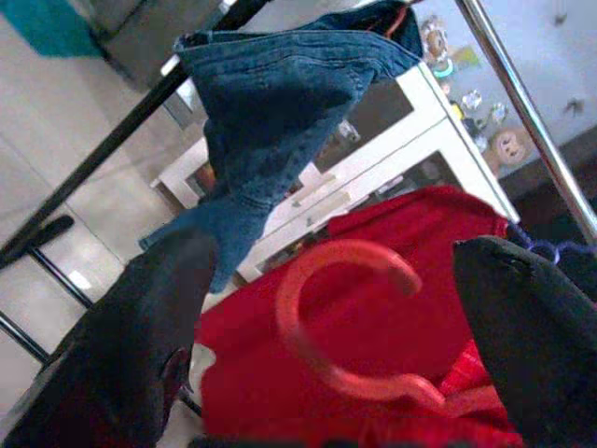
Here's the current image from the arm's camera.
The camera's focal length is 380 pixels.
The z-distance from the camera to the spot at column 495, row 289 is 8cm.
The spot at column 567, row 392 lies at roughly 6cm from the camera.
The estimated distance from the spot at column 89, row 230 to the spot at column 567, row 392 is 103cm.
